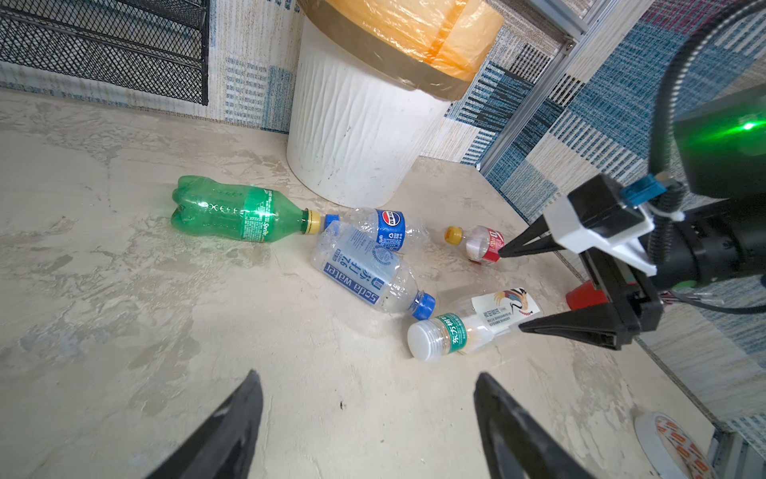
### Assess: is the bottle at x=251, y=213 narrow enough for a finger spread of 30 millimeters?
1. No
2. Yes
1. No

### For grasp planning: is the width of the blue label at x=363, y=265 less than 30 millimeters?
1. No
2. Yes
1. No

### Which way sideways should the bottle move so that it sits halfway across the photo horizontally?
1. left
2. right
2. right

